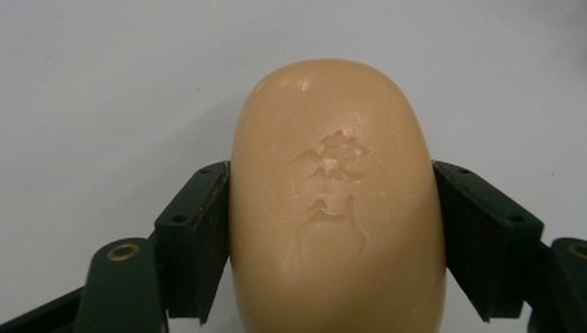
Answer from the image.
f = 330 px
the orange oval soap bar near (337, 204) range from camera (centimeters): 8
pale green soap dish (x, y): no pale green soap dish in this image
